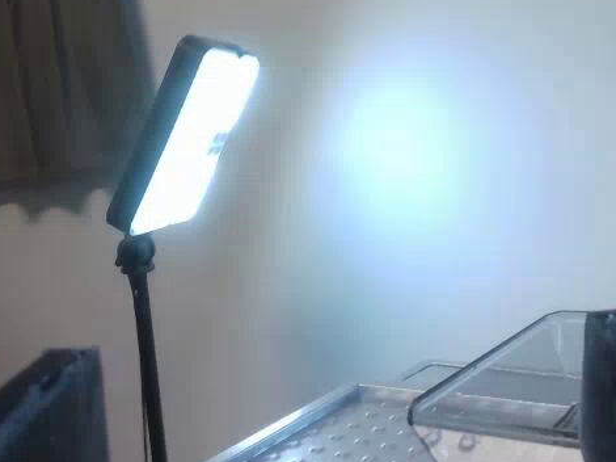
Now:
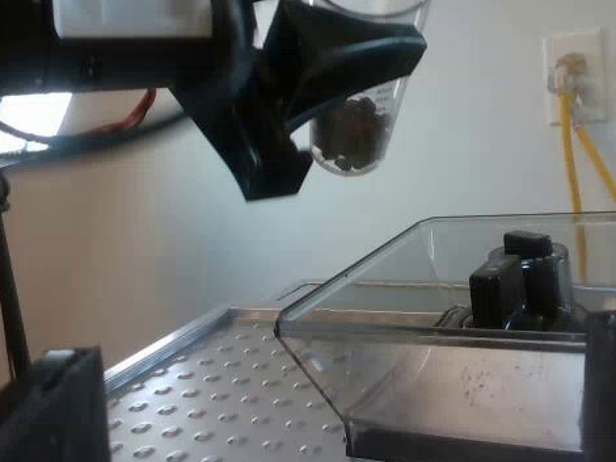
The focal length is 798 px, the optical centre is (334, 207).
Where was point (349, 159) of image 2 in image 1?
moved
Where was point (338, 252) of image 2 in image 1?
[461, 326]
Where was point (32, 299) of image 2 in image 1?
[165, 355]
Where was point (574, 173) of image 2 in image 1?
out of view
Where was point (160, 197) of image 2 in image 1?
[288, 263]
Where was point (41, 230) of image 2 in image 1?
[177, 289]
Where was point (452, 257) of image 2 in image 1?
[580, 352]
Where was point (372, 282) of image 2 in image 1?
[500, 375]
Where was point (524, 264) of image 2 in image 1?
out of view
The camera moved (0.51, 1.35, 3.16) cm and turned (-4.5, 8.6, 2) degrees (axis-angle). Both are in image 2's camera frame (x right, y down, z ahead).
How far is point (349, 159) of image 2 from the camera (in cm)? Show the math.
In image 1: it moved, so can't triangulate
Depth by eye: about 39.1 cm
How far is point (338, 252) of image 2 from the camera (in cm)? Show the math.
In image 1: (461, 326)
Lens distortion: small
Corrected for the turn = (461, 326) rotated by (4.5, -8.6, -2) degrees = (342, 259)
Shift in y = 259 - 252 = 7 px, too small to triangulate
Depth by eye: about 130.7 cm
